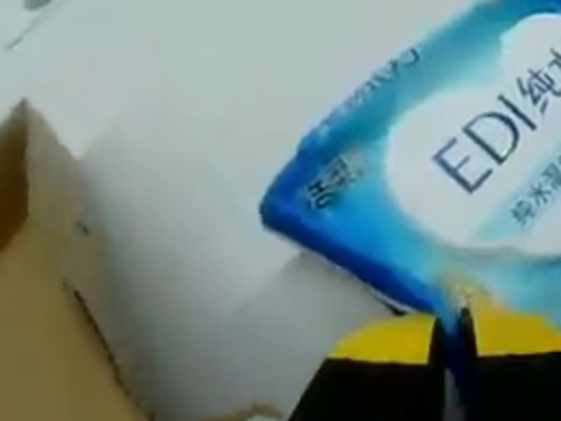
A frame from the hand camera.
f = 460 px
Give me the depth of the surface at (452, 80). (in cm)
14.5 cm
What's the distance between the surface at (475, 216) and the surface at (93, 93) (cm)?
20.5 cm
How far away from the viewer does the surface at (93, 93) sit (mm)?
235 mm
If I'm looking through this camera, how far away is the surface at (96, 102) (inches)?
9.1 in
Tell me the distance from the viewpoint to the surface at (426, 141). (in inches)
5.5 in
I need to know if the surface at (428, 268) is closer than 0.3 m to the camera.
yes
